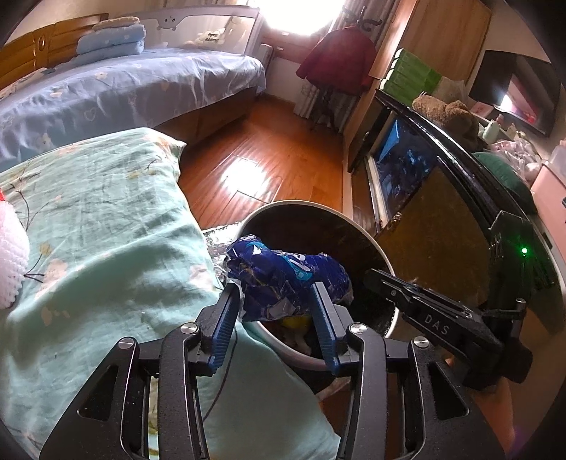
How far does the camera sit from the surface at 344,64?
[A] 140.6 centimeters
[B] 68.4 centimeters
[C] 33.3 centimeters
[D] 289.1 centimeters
A
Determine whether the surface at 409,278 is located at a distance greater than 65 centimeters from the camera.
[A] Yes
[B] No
B
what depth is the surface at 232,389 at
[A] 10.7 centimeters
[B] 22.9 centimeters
A
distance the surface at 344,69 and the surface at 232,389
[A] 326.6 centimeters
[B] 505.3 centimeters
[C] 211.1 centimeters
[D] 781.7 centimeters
C
